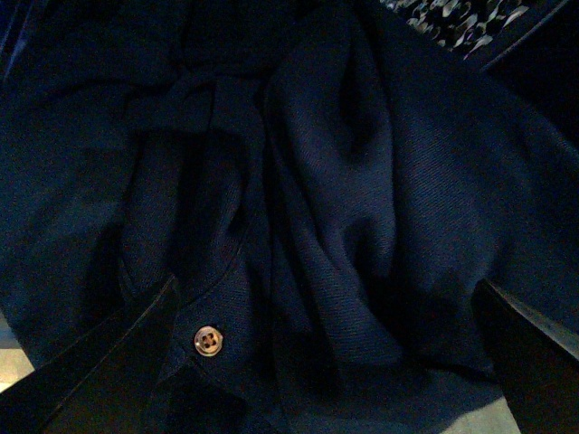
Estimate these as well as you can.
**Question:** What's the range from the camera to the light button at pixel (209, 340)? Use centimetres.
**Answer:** Around 11.5 cm.

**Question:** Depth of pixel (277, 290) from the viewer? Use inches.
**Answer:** That's 4.7 in.

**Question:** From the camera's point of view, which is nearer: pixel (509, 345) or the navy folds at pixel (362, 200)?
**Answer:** Pixel (509, 345) sits closer.

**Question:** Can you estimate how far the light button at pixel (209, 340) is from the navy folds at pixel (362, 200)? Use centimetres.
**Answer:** Somewhere around 6.5 cm.

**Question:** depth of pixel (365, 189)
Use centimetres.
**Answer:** Approximately 11.2 cm.

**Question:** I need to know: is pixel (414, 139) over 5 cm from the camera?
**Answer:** yes

